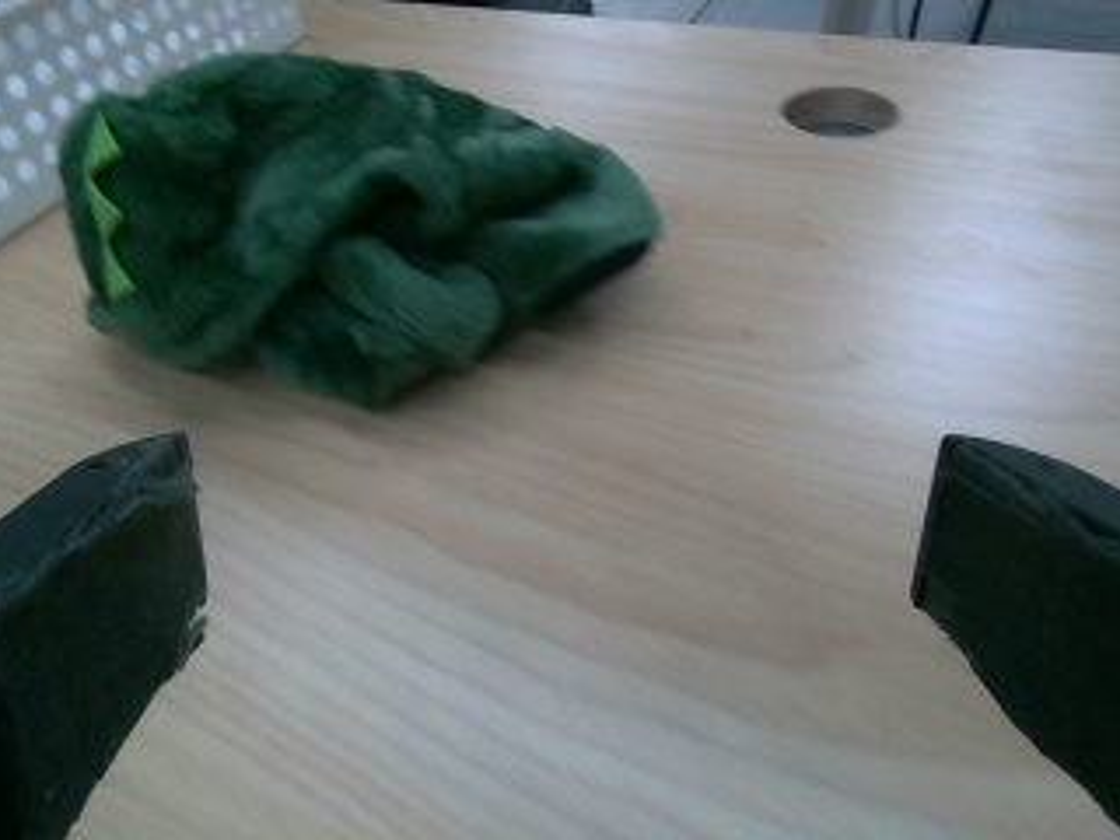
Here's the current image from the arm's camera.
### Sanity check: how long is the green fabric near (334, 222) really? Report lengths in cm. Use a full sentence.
The object referred to as the green fabric near (334, 222) is roughly 16.5 cm long.

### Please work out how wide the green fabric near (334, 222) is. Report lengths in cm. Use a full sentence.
The green fabric near (334, 222) is approximately 10.3 cm in width.

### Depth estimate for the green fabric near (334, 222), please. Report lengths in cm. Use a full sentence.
Seen from the camera, the green fabric near (334, 222) lies at a depth of 21.9 cm.

